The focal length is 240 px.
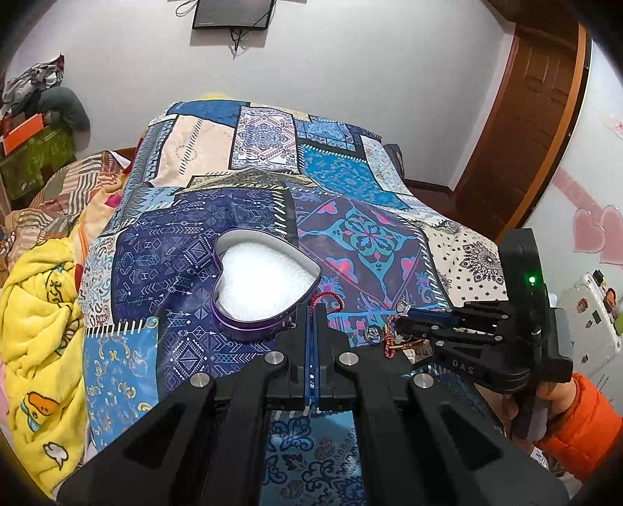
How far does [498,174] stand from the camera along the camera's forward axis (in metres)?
1.406

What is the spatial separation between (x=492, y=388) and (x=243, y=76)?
1461mm

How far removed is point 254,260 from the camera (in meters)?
0.211

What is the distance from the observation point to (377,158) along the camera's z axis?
70.6cm

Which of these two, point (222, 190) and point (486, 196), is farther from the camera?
point (486, 196)

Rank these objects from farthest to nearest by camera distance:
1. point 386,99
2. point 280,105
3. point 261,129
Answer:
point 386,99
point 280,105
point 261,129

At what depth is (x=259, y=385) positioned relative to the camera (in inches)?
2.55

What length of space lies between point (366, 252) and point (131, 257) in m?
0.262

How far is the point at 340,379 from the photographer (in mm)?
72

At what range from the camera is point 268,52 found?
93.6 cm

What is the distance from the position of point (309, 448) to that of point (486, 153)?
7.300 ft

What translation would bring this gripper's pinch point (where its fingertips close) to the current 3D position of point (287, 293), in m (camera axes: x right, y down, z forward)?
(-0.020, 0.000, 0.062)

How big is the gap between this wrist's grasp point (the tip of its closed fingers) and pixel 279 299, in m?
0.062

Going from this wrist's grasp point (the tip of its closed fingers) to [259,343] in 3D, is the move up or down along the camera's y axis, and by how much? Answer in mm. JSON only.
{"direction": "down", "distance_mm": 40}

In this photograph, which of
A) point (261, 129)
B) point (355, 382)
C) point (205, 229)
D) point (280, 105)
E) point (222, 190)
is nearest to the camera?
point (355, 382)

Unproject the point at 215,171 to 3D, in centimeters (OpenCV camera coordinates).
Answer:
(-20.1, -16.6, 45.0)

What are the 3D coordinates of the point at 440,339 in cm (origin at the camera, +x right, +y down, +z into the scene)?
(10.7, 7.4, 17.0)

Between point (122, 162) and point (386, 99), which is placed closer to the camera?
point (122, 162)

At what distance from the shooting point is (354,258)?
0.877ft

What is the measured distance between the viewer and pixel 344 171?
0.606m

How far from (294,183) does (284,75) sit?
1.126 m

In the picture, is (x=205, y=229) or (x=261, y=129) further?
(x=261, y=129)

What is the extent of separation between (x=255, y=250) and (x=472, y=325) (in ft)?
0.746

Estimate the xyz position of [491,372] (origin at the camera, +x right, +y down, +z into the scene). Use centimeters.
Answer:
(11.7, 8.0, 10.9)

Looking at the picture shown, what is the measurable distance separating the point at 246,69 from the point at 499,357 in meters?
1.447

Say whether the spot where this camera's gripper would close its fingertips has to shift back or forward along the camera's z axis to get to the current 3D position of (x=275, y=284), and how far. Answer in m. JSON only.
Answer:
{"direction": "forward", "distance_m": 0.068}

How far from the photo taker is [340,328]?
0.209 meters
